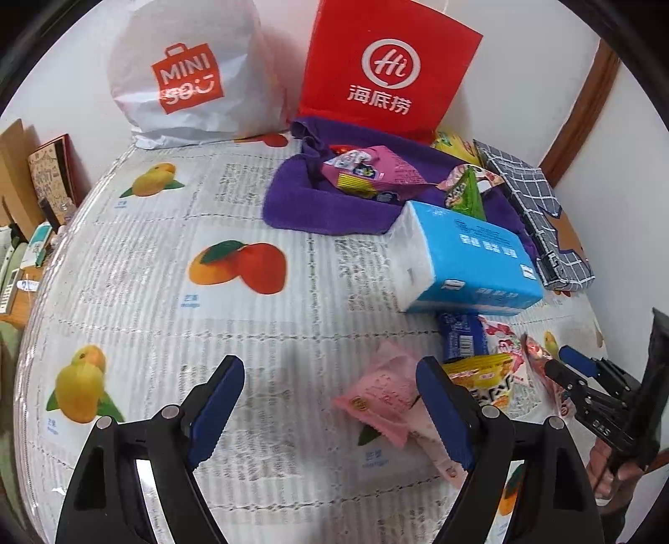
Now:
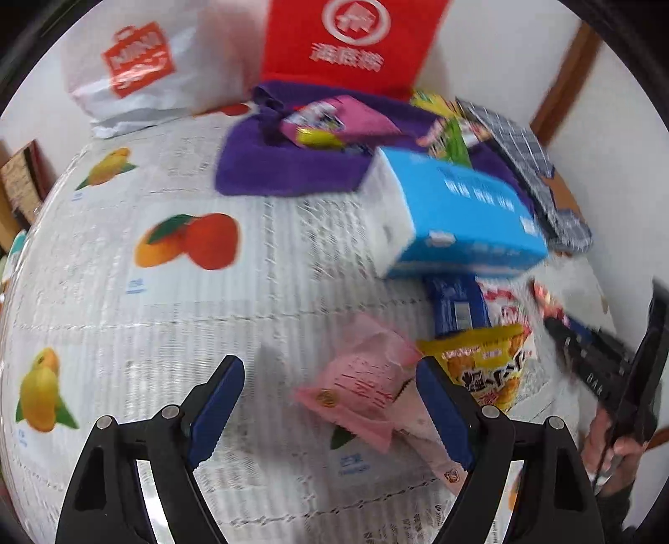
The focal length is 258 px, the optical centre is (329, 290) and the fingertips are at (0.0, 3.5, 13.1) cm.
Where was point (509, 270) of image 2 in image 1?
[508, 309]
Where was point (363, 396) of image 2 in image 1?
[387, 403]
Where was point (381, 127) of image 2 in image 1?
[409, 178]
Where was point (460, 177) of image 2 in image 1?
[473, 230]
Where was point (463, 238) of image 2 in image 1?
[471, 283]
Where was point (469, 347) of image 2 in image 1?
[469, 370]
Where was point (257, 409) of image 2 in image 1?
[300, 411]
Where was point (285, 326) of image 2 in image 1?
[325, 346]
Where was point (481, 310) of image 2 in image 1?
[481, 341]
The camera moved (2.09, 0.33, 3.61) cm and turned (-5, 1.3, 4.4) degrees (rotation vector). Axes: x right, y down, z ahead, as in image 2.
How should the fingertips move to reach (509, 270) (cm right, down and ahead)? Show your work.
Same point in image 1: (508, 309)
Lens distortion: too large to triangulate
Estimated depth ≈ 18.2 cm
Right of the camera ≈ 15.4 cm
Down from the camera ≈ -1.7 cm
Offset = (right, down, depth) − fingertips = (15.4, -1.7, 18.2) − (0.0, 3.5, 13.1) = (15.4, -5.2, 5.1) cm
Would closing now pinch that exact spot? no
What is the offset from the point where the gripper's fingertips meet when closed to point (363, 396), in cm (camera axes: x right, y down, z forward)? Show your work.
Same point in image 1: (387, 403)
Lens distortion: too large to triangulate
Estimated depth ≈ 11.5 cm
Right of the camera ≈ 1.6 cm
Down from the camera ≈ 5.1 cm
Offset = (right, down, depth) − fingertips = (1.6, 5.1, 11.5) − (0.0, 3.5, 13.1) = (1.6, 1.6, -1.6) cm
Would closing now pinch that exact spot? maybe
